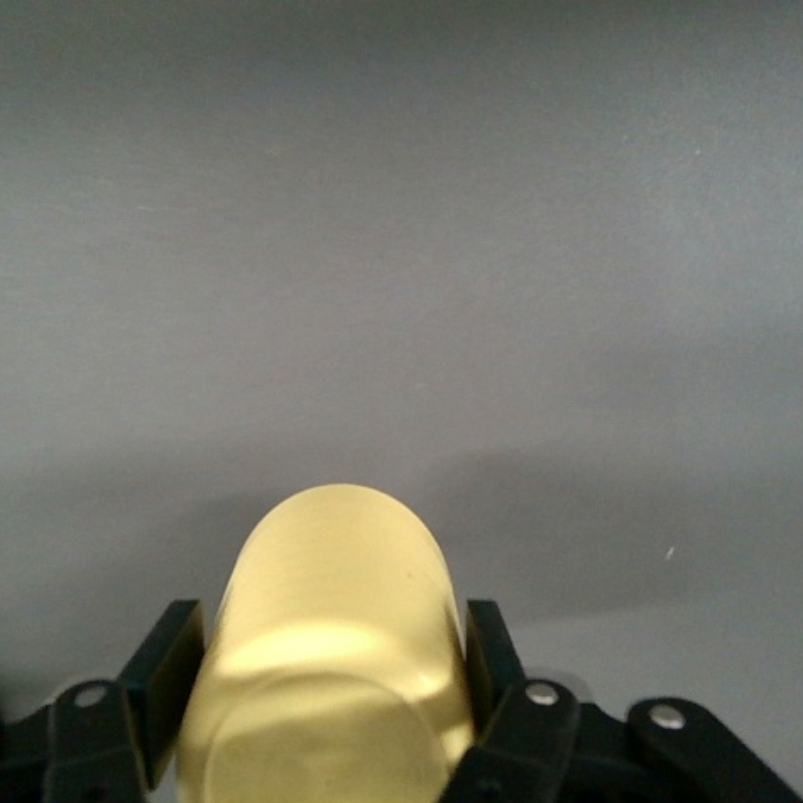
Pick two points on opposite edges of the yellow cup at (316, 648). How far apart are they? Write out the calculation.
Actual span ≈ 5.2 cm
Edges: (208, 648), (460, 648)
Span in pixels = 460 − 208 = 252 px
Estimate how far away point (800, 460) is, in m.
0.295
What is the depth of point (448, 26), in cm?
26.7
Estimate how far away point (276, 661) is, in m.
0.121
